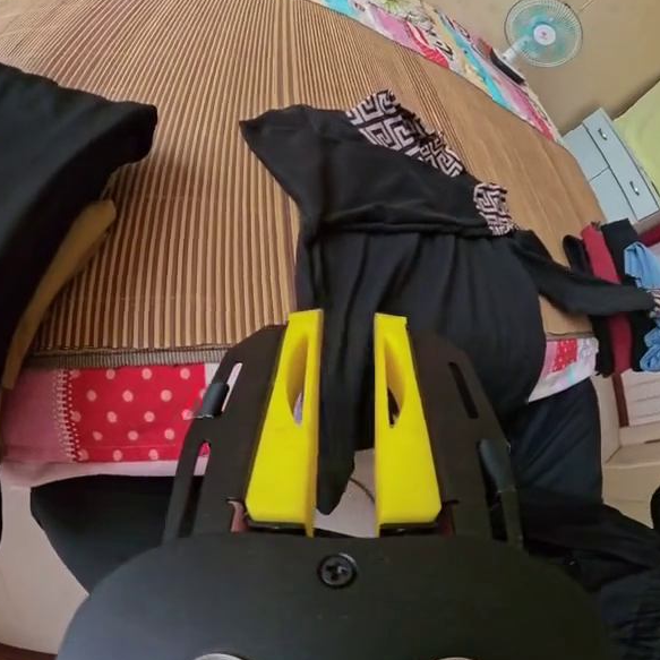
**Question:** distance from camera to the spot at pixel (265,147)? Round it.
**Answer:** 0.39 m.

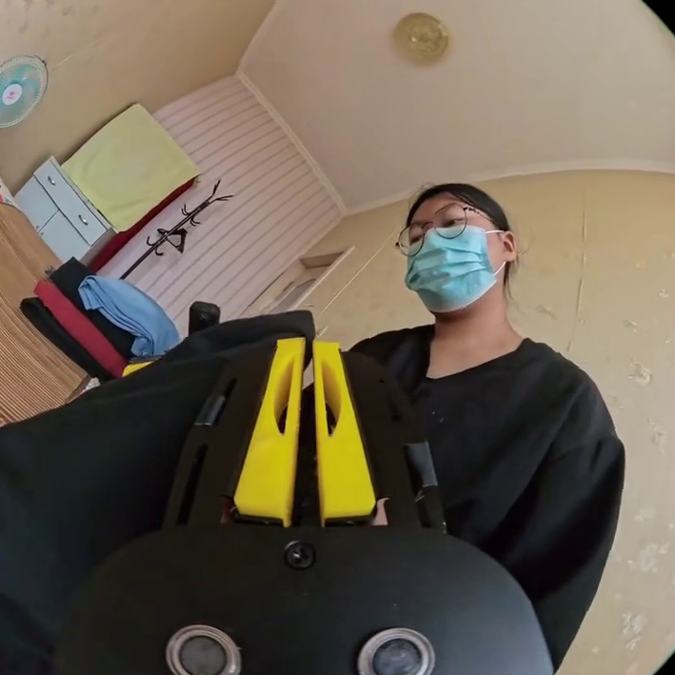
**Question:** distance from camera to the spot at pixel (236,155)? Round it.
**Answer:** 2.72 m.

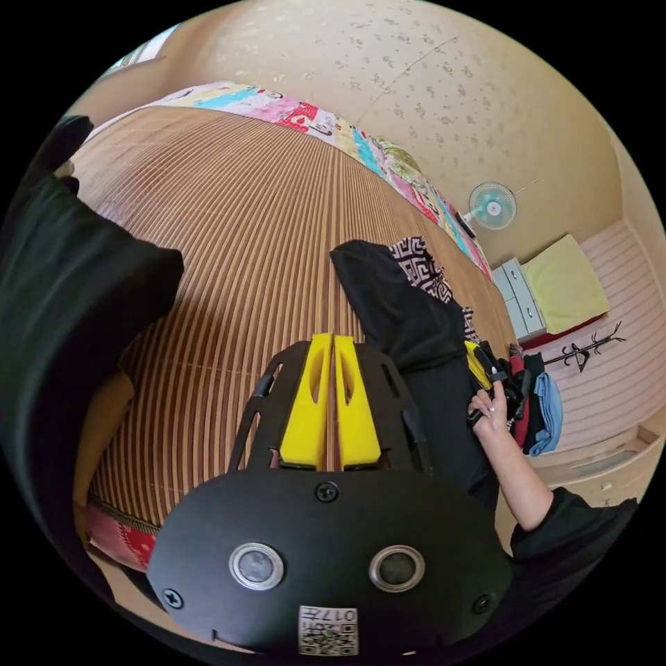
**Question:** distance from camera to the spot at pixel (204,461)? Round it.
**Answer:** 0.13 m.

